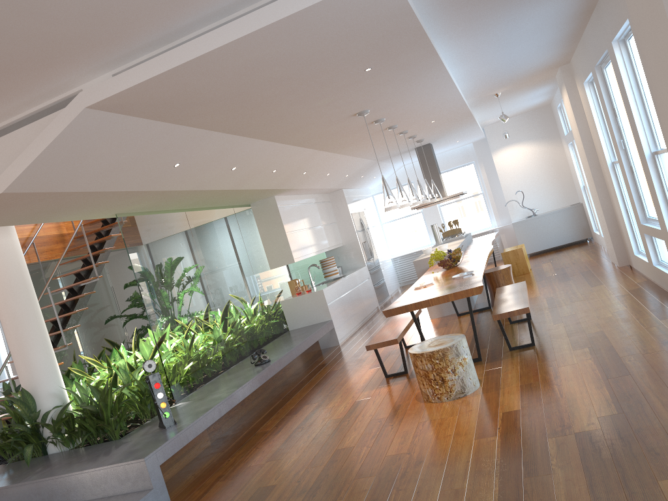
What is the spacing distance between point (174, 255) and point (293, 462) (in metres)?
2.92

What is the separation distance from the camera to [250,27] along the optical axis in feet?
9.42

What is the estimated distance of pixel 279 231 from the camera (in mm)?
8171

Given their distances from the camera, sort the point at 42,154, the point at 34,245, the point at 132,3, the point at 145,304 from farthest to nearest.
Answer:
1. the point at 34,245
2. the point at 145,304
3. the point at 42,154
4. the point at 132,3

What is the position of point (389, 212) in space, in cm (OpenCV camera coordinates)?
(124, -84, 1299)

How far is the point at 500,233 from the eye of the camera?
39.7ft

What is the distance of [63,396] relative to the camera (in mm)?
5151

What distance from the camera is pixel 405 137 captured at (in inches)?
324

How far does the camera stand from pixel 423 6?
378 cm

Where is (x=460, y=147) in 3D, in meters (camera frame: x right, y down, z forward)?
(2.67, -2.18, 12.25)

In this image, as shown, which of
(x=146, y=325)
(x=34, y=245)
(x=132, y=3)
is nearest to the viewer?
(x=132, y=3)

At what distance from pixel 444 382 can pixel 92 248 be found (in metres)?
5.44

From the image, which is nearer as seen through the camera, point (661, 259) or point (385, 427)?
point (385, 427)

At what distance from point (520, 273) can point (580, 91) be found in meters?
3.14

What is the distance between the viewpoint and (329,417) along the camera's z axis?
4.89 m

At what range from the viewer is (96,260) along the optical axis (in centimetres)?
758

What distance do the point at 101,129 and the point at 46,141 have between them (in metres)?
0.33

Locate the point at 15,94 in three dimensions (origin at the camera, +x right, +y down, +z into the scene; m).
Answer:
(-1.76, -0.87, 3.20)

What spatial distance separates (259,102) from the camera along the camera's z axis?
164 inches

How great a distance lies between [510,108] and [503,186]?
6.52ft

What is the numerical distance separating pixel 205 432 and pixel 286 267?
3947 mm

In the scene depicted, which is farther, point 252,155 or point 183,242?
point 183,242
